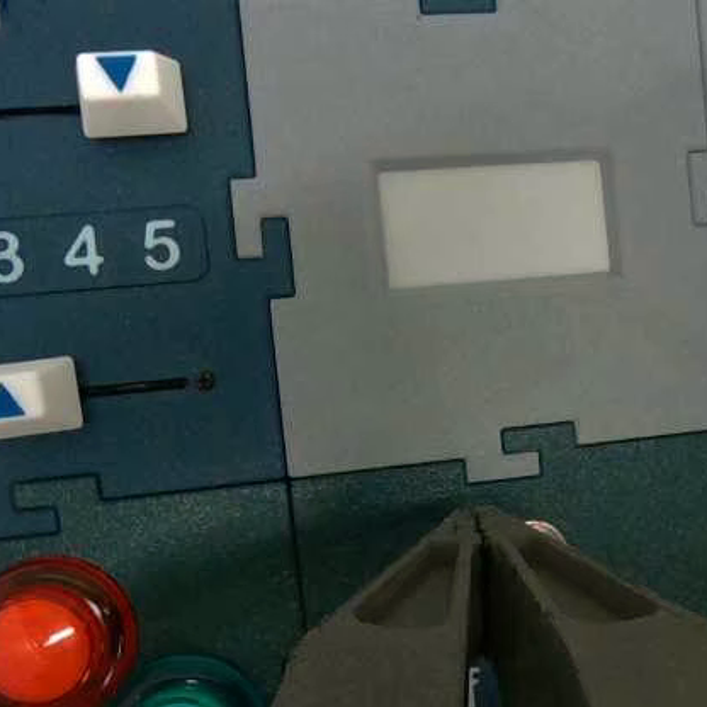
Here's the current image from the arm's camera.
Question: need width of the white screen
(in centimeters) Answer in a sentence.
Answer: The width across the white screen works out to 2.5 cm.

Question: Figure out the length of the white screen. (in centimeters) Answer in a sentence.
Answer: At full length, the white screen measures close to 4.8 cm.

